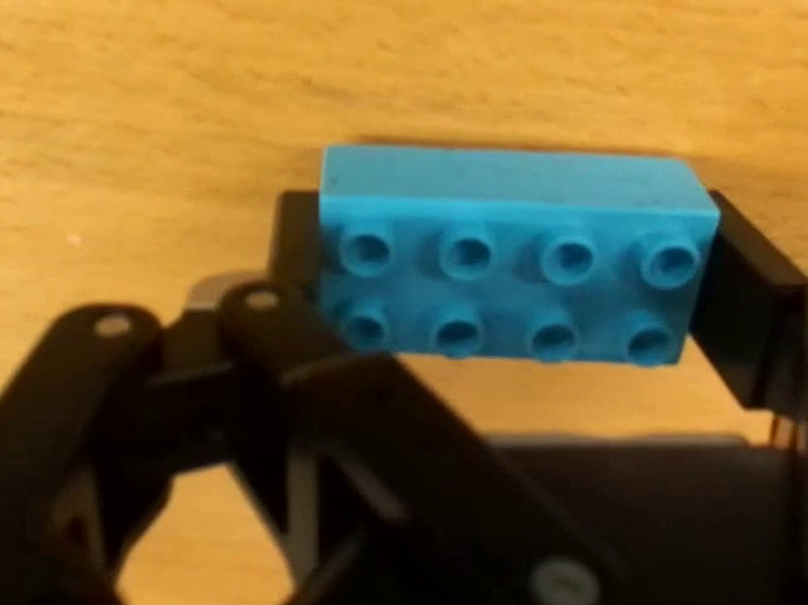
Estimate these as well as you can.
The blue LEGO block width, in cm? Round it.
4 centimetres
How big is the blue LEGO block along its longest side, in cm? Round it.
6 centimetres
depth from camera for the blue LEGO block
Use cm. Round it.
15 centimetres
